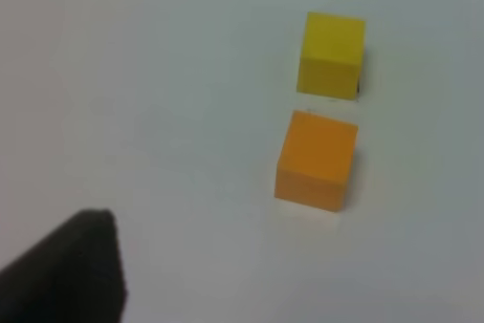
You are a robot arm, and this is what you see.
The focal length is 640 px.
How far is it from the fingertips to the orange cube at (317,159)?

approx 246 mm

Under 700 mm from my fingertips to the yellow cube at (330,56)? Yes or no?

Yes.

